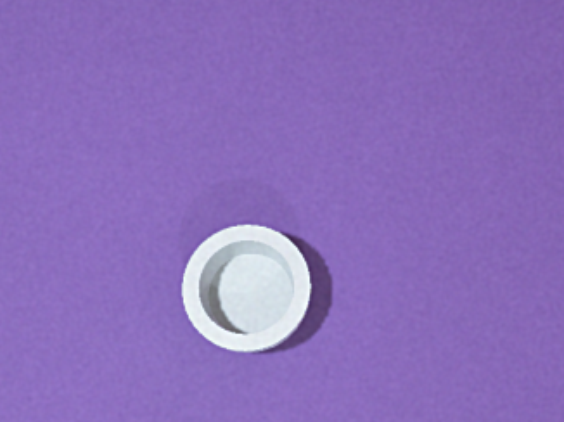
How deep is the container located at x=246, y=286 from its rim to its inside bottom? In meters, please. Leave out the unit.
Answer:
0.013
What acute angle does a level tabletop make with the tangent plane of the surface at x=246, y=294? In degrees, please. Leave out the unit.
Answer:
0
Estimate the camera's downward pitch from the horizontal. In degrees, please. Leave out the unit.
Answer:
73
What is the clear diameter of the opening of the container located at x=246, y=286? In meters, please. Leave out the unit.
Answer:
0.029
